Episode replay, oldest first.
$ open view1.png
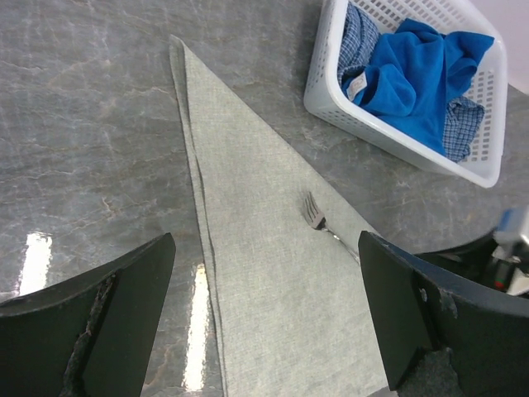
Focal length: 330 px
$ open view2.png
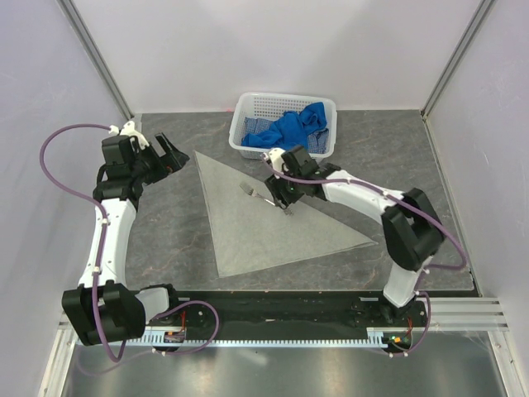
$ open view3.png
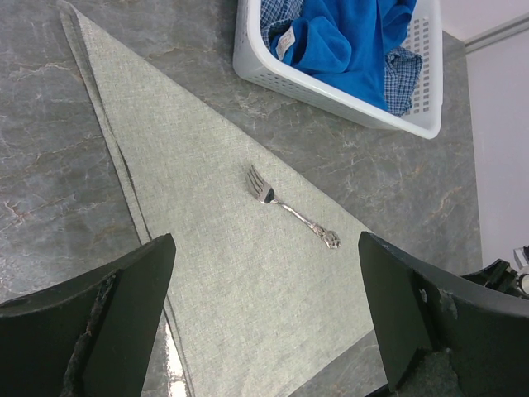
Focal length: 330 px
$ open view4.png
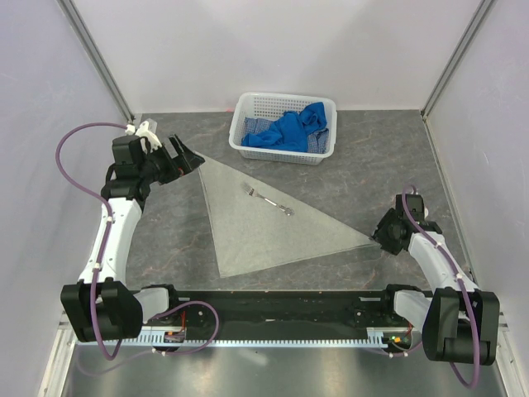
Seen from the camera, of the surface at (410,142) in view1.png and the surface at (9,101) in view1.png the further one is the surface at (410,142) in view1.png.
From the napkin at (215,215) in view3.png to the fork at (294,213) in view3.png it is 11.6 centimetres.
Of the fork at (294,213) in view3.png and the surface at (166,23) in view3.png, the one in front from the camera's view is the surface at (166,23) in view3.png.
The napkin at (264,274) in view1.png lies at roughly 39.5 centimetres from the camera.
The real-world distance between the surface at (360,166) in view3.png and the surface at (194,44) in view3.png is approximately 31.5 centimetres.
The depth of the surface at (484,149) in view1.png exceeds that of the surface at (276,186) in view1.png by 9.4 centimetres.
